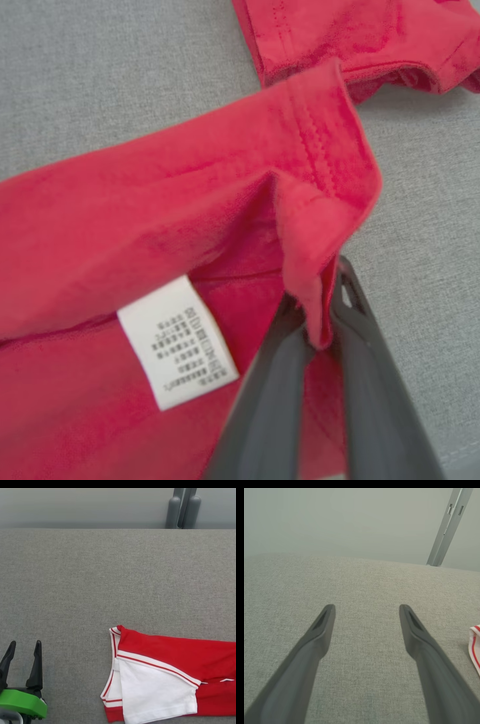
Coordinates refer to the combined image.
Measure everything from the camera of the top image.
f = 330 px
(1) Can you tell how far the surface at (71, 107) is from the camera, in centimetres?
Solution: Approximately 19.3 cm
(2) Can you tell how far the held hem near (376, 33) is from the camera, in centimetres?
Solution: Approximately 15.7 cm
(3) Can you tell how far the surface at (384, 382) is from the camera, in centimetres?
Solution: Approximately 5.7 cm
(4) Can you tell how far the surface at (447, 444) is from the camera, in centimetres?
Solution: Approximately 13.5 cm
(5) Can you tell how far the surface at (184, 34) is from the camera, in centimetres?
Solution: Approximately 20.7 cm
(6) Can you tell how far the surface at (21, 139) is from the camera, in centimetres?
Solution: Approximately 18.9 cm
